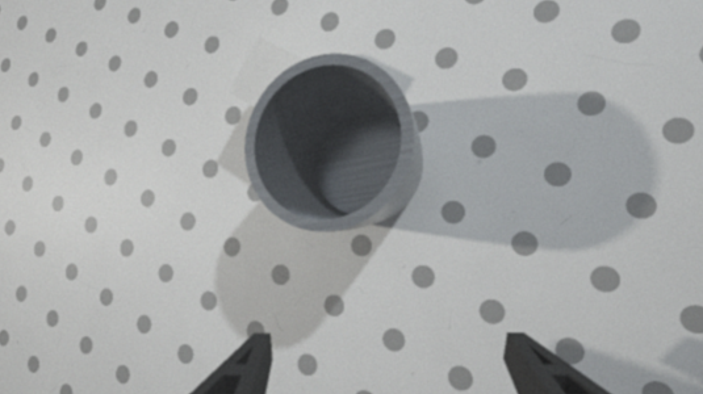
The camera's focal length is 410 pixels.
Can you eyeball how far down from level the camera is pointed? 72 deg.
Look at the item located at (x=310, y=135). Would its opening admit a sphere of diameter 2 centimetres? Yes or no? Yes.
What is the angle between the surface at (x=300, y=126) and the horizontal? 85 deg.
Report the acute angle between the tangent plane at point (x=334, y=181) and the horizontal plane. 0 deg.
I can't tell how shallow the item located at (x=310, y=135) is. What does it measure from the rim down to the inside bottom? 4 centimetres.
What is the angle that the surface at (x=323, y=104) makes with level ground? 85 deg.
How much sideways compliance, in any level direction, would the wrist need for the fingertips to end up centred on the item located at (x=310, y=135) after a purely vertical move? 6 centimetres.
